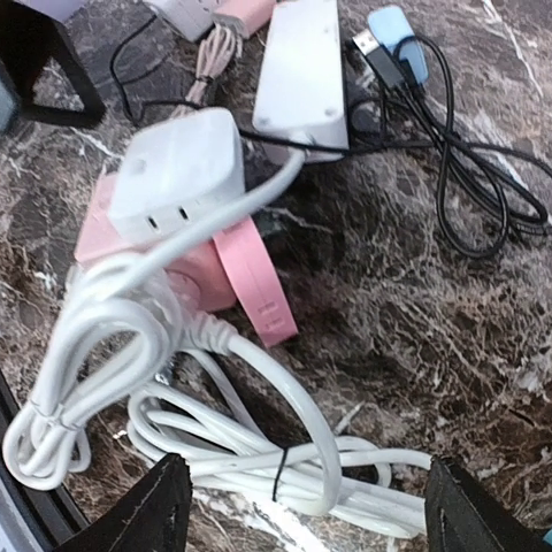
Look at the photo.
1. If a card slides sideways across the lens and the white power strip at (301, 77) is still visible after the light blue plug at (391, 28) is hidden, which side did the card come from, left or right?
right
2. With x increasing toward the image's left edge, which of the white power strip or the light blue plug has the larger x?
the white power strip
